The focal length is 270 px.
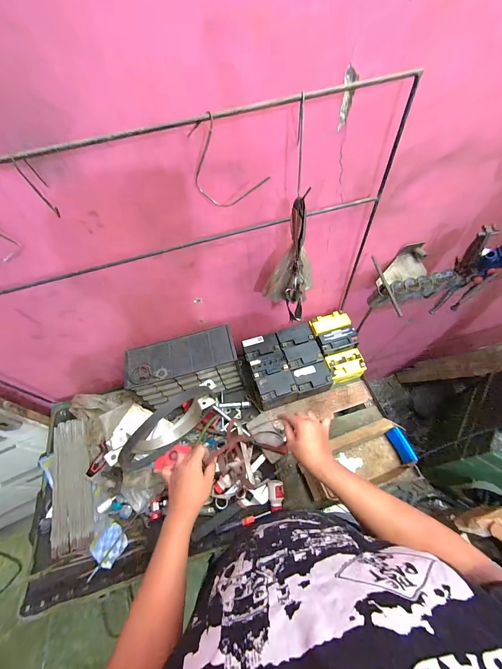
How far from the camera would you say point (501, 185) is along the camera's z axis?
650 millimetres

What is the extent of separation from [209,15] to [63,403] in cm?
99.0

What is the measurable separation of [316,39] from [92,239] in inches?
18.33

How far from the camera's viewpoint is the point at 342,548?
12.02 inches

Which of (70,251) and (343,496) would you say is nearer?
(343,496)

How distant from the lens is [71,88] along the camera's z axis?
0.334 meters

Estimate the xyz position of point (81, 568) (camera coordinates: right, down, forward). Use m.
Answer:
(-0.405, 0.559, 0.637)

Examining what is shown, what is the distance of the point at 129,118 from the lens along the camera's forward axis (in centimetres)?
37.6

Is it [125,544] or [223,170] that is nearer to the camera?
[223,170]

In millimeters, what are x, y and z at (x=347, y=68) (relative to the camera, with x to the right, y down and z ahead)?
(142, -391, 391)

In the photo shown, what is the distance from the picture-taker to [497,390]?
1.018 meters

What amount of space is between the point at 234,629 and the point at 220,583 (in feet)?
0.317

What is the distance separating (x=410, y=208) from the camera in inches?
25.67

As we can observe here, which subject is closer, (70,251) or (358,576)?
(358,576)

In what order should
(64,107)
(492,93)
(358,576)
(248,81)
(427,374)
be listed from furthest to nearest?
(427,374), (492,93), (248,81), (64,107), (358,576)

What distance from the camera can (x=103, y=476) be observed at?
2.391 ft

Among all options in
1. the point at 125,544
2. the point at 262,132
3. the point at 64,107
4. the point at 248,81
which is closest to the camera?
the point at 64,107

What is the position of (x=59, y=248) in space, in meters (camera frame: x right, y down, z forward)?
(-0.360, -0.162, 0.501)

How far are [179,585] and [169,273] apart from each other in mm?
592

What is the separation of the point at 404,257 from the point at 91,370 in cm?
98.7

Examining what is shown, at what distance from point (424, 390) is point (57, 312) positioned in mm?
1643

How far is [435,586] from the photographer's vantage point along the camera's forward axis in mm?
228

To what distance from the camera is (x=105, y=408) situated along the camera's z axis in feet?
2.686
